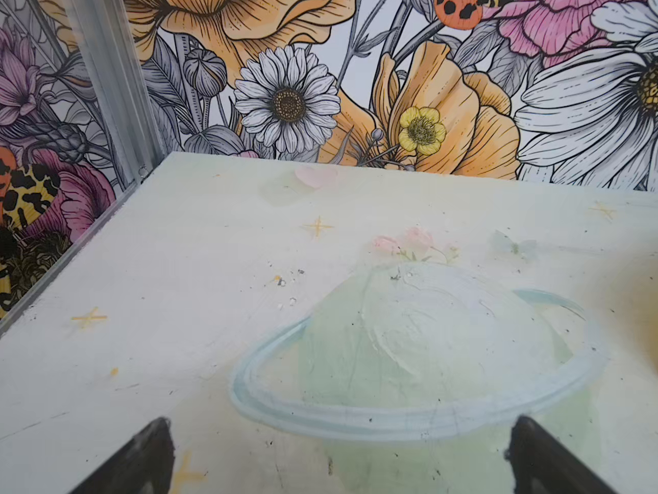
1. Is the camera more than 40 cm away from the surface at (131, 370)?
No
